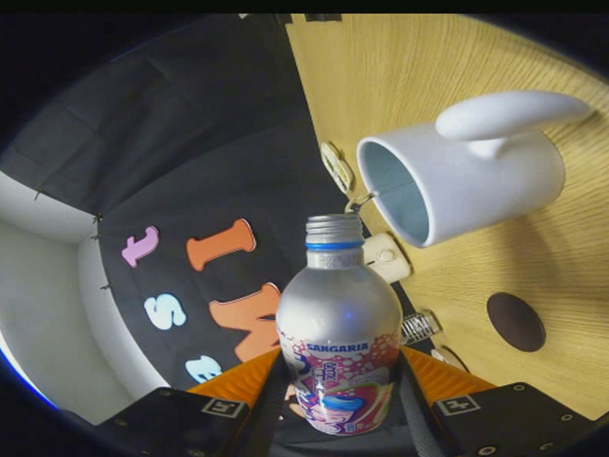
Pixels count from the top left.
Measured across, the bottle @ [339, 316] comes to 2 inches.
